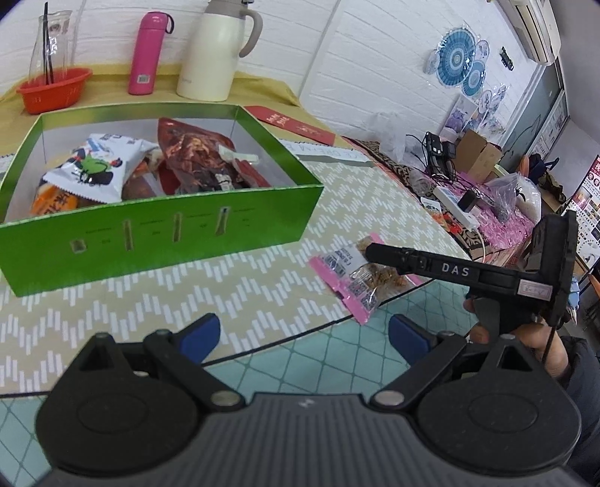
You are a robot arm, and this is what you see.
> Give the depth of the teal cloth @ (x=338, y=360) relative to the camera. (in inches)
approximately 7.8 inches
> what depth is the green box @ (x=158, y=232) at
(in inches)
approximately 6.7 inches
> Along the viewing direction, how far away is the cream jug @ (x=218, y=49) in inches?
approximately 17.9 inches
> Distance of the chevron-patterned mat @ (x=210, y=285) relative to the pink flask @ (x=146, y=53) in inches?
approximately 21.7 inches
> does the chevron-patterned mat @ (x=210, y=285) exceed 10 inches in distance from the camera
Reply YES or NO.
NO
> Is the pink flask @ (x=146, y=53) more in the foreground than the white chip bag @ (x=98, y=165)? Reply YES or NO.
NO
